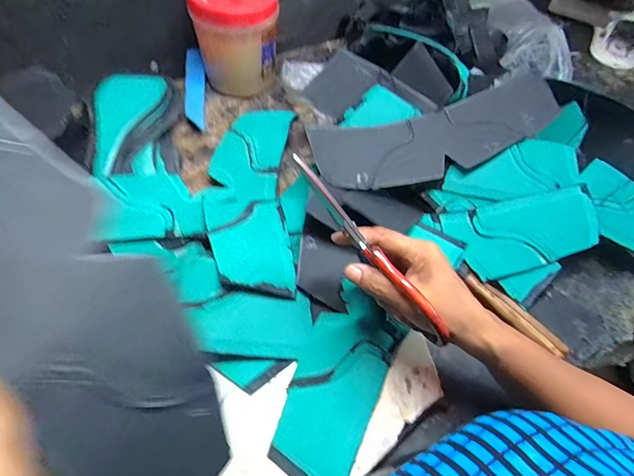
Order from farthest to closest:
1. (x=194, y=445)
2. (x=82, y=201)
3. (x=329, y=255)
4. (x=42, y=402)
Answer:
(x=329, y=255), (x=194, y=445), (x=82, y=201), (x=42, y=402)

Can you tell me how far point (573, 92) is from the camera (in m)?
0.527

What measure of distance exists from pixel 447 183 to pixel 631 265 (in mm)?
253

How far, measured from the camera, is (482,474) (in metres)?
0.216

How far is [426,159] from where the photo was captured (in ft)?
1.532

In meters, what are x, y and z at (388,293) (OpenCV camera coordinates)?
(0.057, 0.044, 0.306)

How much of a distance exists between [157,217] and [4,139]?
24.7 cm

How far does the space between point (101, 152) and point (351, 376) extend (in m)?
0.395

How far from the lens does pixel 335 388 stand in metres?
0.363

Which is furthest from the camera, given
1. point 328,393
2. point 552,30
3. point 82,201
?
point 552,30

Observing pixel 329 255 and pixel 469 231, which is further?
pixel 469 231

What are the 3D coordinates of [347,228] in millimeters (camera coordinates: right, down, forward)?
(25, -8, 318)

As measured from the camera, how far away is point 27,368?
6.45 inches

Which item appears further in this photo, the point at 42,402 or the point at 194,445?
the point at 194,445

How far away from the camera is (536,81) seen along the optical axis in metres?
0.490

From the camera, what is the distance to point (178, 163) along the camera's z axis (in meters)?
0.515

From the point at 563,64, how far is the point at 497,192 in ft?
1.038

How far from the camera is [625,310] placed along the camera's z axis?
454 millimetres

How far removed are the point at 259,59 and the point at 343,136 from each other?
20.3cm

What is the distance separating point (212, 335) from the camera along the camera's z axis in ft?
1.162

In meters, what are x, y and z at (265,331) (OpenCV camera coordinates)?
(-0.050, 0.091, 0.374)

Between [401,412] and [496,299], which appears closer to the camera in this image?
[401,412]

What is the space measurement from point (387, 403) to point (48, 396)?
0.282 meters
